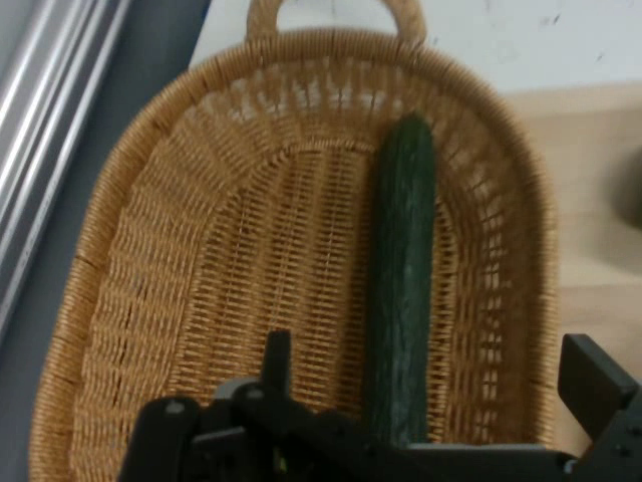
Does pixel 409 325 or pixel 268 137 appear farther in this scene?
pixel 268 137

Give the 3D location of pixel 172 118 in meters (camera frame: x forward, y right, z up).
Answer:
(0.381, -0.093, 0.076)

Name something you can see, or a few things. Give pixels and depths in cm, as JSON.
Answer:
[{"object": "cucumber", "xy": [401, 291], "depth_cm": 33.5}]

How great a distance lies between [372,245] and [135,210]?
0.491 feet

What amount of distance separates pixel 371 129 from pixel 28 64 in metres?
0.252

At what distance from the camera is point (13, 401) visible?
0.405 meters

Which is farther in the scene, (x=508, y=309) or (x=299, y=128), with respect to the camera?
(x=299, y=128)

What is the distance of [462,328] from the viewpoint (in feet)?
1.179

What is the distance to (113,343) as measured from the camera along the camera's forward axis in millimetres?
364

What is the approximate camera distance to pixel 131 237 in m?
0.378

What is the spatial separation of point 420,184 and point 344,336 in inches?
4.12

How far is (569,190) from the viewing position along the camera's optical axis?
15.27 inches

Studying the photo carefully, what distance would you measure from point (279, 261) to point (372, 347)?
96 millimetres

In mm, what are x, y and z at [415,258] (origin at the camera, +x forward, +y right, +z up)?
(343, 53, -10)

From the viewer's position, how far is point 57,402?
0.326 metres

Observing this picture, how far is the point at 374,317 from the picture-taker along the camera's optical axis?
13.33 inches

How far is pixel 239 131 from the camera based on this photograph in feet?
1.330
